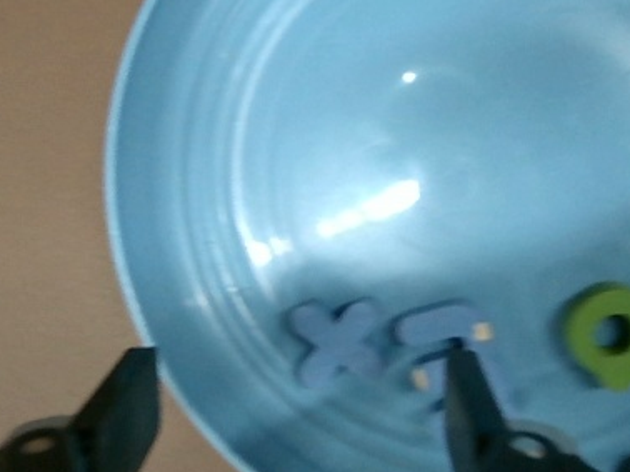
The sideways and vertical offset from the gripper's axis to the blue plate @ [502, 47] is 2 inches to the right and 4 inches up.
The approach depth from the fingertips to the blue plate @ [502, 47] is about 1 inch.
